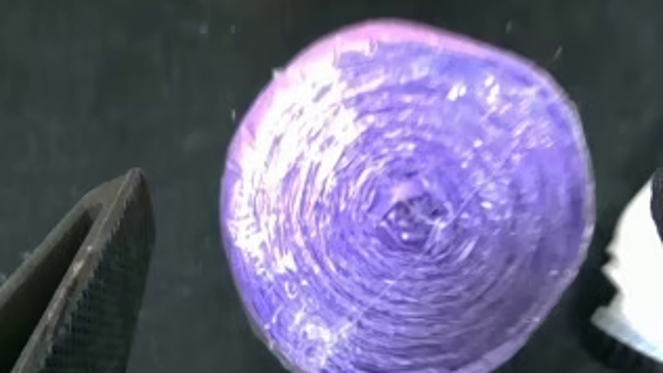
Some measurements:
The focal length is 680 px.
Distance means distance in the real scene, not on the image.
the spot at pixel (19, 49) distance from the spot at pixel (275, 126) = 138 millimeters.
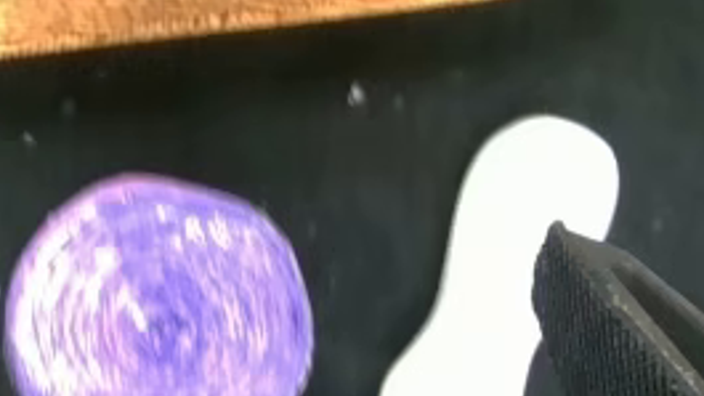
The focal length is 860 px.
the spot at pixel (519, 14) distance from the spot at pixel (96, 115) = 159 millimeters.
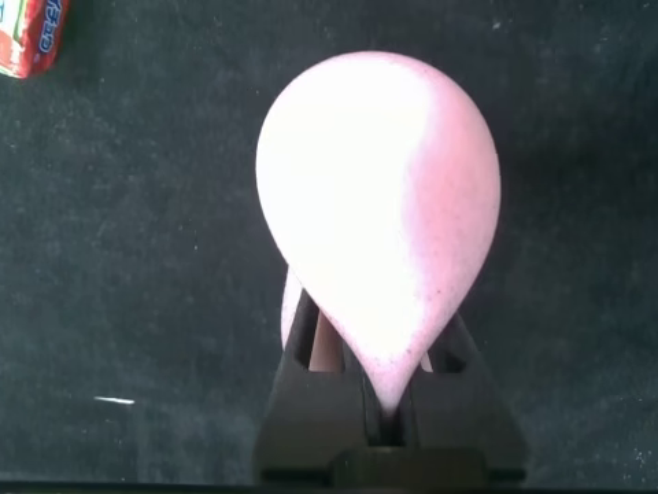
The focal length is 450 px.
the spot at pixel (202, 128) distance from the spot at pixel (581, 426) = 173 millimeters.
